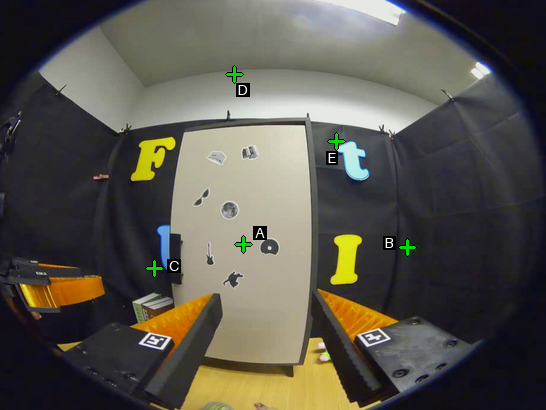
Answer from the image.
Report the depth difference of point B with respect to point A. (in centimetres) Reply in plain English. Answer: Along the viewing axis, point B lies beyond point A by 44.5 centimeters.
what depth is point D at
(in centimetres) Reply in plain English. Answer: In this image, the depth of point D is roughly 145.0 centimeters.
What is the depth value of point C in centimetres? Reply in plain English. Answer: From the viewpoint of this photo, point C is 86.6 centimeters away.
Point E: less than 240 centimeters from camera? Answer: yes
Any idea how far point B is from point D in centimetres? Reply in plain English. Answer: Going straight from point B to point D covers 217.3 centimeters.
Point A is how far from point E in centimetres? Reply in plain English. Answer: The segment joining point E and point A has a length of 97.1 centimeters.
